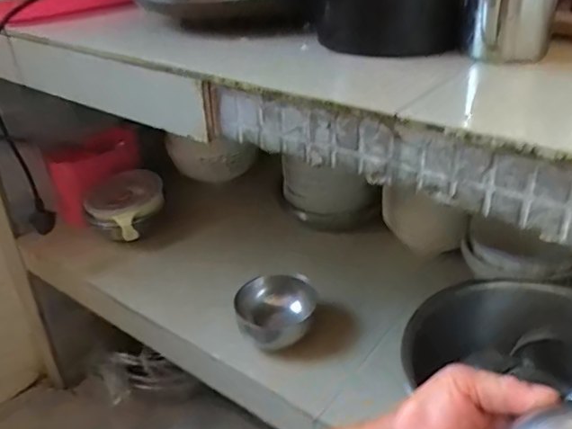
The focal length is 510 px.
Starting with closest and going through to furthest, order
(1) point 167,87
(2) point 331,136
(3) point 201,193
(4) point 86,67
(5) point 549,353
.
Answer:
1. (2) point 331,136
2. (5) point 549,353
3. (4) point 86,67
4. (1) point 167,87
5. (3) point 201,193

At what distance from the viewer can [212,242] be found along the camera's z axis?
37.86 inches

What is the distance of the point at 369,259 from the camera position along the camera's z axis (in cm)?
91.2

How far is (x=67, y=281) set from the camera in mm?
926

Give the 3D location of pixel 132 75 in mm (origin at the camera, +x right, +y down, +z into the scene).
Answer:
(-221, -202, 757)

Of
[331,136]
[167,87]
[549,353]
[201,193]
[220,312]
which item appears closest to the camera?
[331,136]

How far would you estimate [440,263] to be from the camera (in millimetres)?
863

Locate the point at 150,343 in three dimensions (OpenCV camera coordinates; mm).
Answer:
(-199, 190, 785)

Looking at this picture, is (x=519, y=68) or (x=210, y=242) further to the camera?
(x=210, y=242)

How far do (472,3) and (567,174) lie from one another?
0.748 feet

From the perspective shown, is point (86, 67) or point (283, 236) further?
point (283, 236)

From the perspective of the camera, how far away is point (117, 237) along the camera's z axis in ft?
3.010

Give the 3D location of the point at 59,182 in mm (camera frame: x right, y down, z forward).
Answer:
(-402, -59, 952)

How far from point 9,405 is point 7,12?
837mm

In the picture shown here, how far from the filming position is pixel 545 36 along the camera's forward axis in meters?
0.471

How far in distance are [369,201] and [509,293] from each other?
343 millimetres

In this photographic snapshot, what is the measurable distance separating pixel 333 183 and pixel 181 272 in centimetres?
32.4

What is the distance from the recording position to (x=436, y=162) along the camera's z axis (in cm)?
37.6

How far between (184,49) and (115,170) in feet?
1.358

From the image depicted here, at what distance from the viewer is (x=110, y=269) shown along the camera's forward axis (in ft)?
3.025

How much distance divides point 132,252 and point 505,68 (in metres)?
0.701

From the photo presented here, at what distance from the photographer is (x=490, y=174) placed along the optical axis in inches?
13.89

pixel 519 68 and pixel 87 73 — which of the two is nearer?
pixel 519 68
